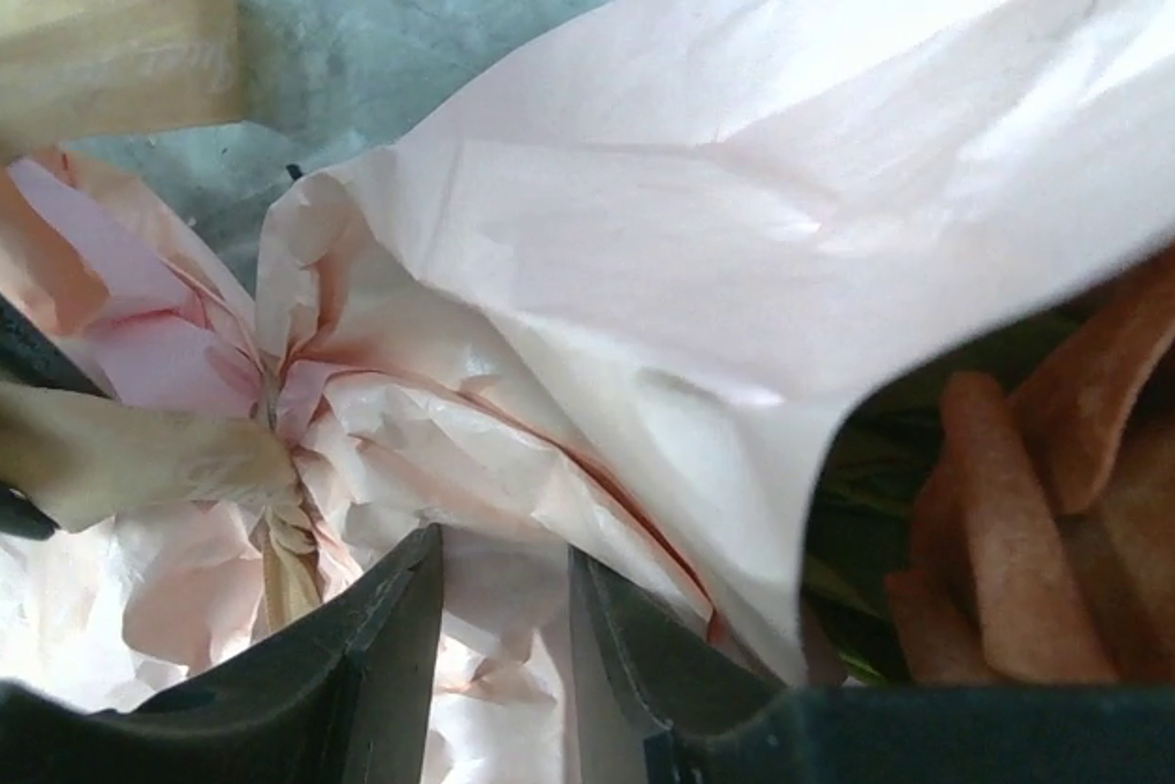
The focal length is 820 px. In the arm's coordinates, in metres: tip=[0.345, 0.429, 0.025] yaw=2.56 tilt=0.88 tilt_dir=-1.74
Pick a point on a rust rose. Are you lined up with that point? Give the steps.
Rust rose: pixel (1115, 534)
Spot straight below the gripper: (504, 549)
Gap right in the image ~ 0.088 m
Gap up in the image ~ 0.014 m
Image right, in the arm's axes = (cos(yaw), sin(yaw)) = (cos(2.56), sin(2.56)) = (-0.836, 0.549)
Image up, in the arm's axes = (-sin(yaw), cos(yaw)) = (-0.549, -0.836)
Move = gap right * image right + gap up * image up = 0.088 * (-0.836, 0.549) + 0.014 * (-0.549, -0.836) = (-0.081, 0.037) m
New position = tip + move = (0.345, 0.429) + (-0.081, 0.037) = (0.264, 0.466) m
Distance to move = sqrt((-0.081)**2 + 0.037**2) = 0.089 m
Lined up (within 0.02 m)? 0.089 >= 0.02, so no
